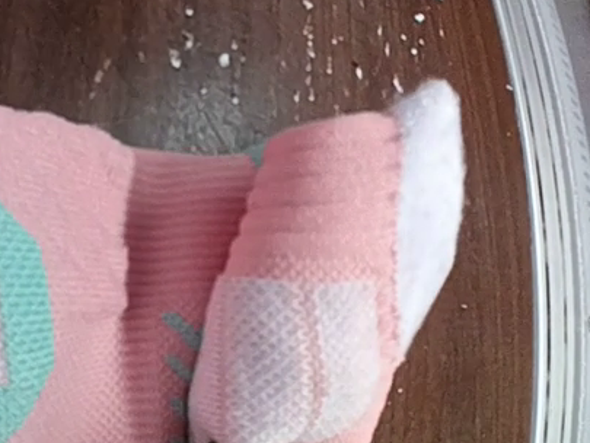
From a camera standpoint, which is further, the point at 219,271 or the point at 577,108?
the point at 577,108

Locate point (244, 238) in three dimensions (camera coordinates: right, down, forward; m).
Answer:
(-0.009, 0.003, 0.085)

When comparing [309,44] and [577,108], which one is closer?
[309,44]

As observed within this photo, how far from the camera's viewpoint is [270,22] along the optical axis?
13.8 centimetres

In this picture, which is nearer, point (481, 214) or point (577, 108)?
point (481, 214)

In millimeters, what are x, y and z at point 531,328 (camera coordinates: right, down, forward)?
(119, 53, 224)

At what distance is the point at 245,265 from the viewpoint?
0.270ft

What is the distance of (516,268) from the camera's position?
8.62 inches

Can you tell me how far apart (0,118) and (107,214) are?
2.7 cm

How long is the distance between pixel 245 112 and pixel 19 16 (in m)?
0.062

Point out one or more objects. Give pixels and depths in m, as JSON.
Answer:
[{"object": "pink sock", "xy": [316, 284], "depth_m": 0.080}]

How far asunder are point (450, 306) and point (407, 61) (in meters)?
0.095

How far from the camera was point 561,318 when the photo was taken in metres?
0.253

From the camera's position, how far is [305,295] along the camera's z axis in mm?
79

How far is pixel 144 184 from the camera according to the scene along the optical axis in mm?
98

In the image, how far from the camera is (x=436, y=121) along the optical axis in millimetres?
87

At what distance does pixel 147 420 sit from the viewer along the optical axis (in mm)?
88

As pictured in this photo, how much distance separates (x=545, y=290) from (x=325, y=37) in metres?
0.181
